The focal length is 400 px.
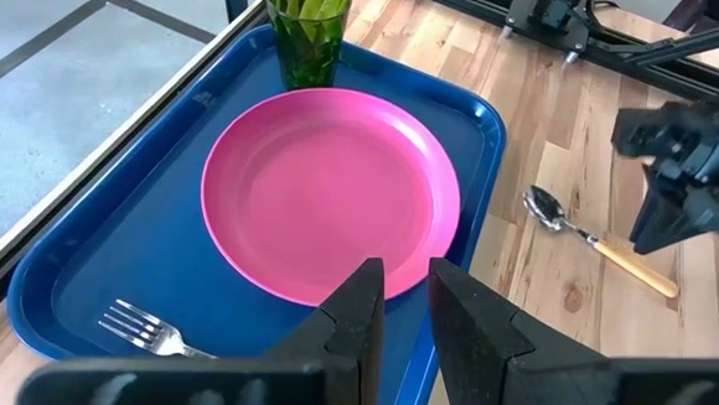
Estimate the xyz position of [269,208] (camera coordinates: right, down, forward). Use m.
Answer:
(-0.089, 0.006, 0.403)

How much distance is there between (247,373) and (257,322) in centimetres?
34.1

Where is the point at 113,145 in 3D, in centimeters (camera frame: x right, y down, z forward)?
(-24.9, -5.8, 41.3)

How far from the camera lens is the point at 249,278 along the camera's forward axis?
33.5cm

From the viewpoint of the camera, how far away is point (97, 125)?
1453 millimetres

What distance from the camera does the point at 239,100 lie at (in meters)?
0.485

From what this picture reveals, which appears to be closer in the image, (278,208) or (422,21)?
(278,208)

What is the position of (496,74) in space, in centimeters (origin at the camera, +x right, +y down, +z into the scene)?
(19.7, -18.3, 57.1)

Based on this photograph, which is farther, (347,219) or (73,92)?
(73,92)

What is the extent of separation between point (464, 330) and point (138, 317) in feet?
1.142

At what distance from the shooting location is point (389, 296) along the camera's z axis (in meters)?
0.342

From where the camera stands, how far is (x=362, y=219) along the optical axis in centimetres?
41.1

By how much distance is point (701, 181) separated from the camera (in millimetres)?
317

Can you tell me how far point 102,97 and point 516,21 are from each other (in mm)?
1511

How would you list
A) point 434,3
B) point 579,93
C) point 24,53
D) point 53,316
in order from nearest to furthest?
point 53,316
point 579,93
point 434,3
point 24,53

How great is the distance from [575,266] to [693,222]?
151 mm

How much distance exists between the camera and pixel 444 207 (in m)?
0.410

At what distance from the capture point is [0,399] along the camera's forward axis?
1.007 feet

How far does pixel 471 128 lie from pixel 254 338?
0.355 metres

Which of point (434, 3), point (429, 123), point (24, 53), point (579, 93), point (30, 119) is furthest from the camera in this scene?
point (24, 53)

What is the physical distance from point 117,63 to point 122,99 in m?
0.202

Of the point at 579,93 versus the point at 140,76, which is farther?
the point at 140,76

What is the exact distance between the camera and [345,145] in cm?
45.6
